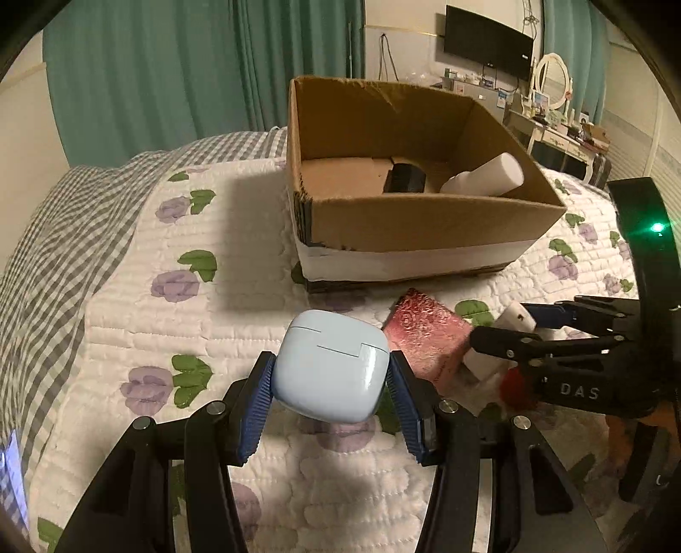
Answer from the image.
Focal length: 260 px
Q: Which has the larger distance to the camera, the surface at [349, 453] or the surface at [497, 98]?
A: the surface at [497, 98]
Q: Of the surface at [443, 266] and the surface at [164, 205], which is a longer way from the camera?
A: the surface at [164, 205]
Q: what depth is the surface at [331, 89] at
Report lengths in centimeters.
A: 20.6 cm
Q: Depth of the surface at [426, 260] from the viewer in centimeters?
A: 17.4 cm
Q: For this image, determine the depth of the surface at [196, 285]. Report lengths in centimeters.
A: 20.0 cm
